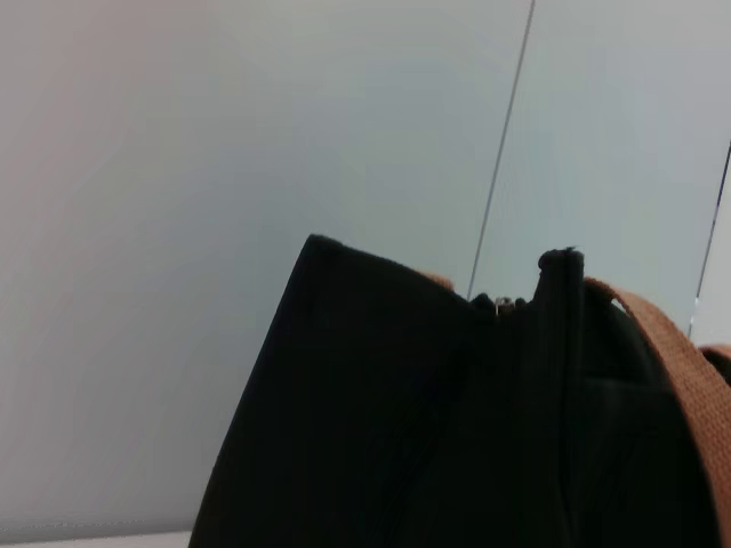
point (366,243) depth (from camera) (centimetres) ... 50.3
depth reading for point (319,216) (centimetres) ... 47.8
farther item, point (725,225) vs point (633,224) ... point (725,225)
